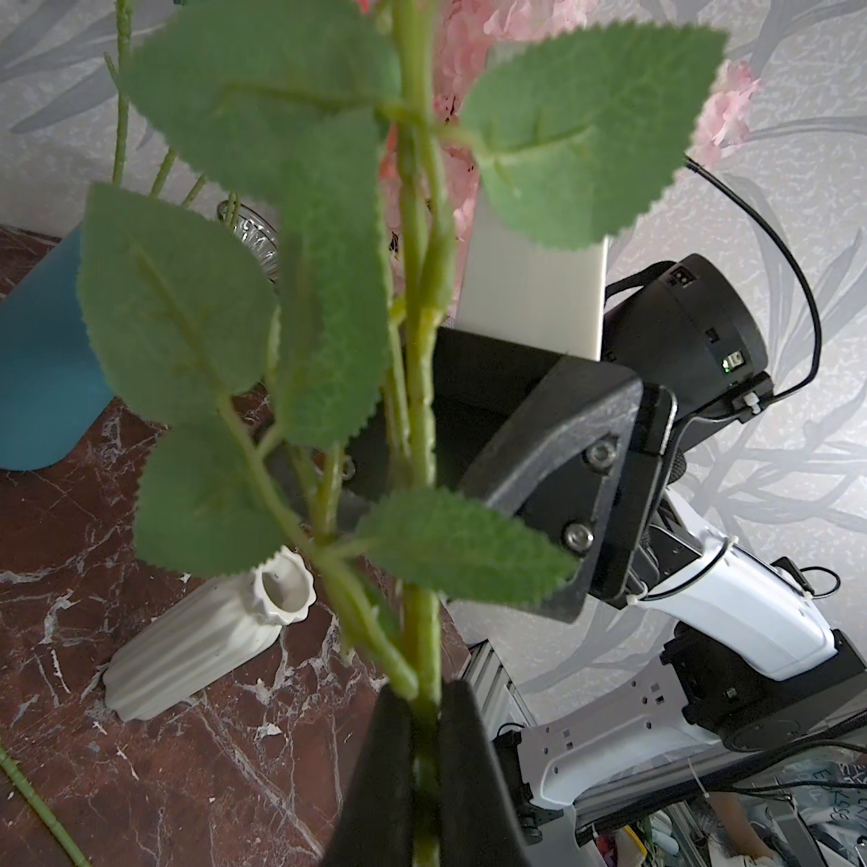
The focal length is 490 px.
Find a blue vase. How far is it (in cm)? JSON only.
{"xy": [20, 395], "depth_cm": 34.7}
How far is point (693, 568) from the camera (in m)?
0.299
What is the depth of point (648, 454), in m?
0.142
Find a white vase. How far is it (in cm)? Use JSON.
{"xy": [227, 621], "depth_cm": 31.7}
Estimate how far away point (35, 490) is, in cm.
40.6
